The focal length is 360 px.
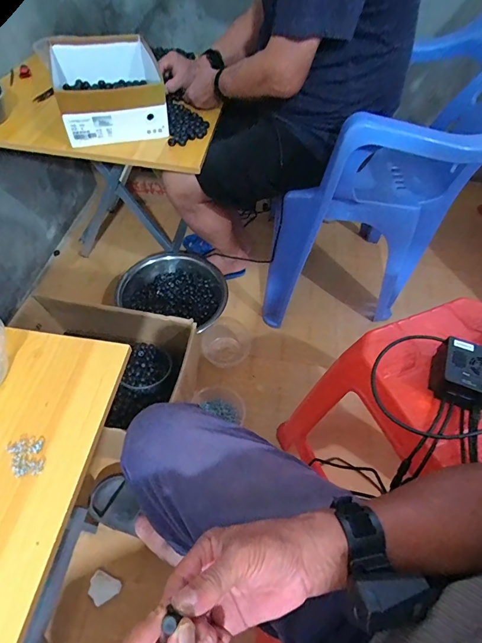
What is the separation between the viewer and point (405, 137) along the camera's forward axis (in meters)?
0.596

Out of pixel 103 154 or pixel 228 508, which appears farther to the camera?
pixel 103 154

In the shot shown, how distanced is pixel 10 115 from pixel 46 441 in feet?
2.413

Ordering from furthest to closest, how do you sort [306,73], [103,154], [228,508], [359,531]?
[103,154]
[306,73]
[228,508]
[359,531]

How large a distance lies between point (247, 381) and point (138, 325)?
327mm

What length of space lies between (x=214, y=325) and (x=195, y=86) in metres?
0.589

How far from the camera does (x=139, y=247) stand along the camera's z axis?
1.228 metres

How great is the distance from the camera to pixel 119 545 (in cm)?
74.9

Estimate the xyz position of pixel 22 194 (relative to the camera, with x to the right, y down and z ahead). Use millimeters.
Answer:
(-597, -346, 985)

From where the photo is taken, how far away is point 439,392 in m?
0.485

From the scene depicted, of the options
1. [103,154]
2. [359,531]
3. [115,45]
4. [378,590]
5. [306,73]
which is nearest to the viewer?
[378,590]

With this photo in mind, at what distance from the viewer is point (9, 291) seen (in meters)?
1.008

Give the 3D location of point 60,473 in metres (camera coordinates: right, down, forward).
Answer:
(-0.194, 0.163, 0.387)

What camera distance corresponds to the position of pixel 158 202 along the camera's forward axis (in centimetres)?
128.6

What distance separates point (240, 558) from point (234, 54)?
3.209 ft

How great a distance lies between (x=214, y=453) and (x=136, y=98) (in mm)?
670

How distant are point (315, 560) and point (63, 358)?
1.203ft

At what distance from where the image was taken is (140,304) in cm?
105.7

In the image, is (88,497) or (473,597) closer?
(473,597)

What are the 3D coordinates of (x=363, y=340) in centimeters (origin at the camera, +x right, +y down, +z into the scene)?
(18.9, 2.9, 55.9)

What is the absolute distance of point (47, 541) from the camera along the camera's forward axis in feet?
1.155

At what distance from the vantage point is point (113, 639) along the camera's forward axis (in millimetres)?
683

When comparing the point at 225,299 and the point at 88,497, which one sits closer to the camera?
the point at 88,497
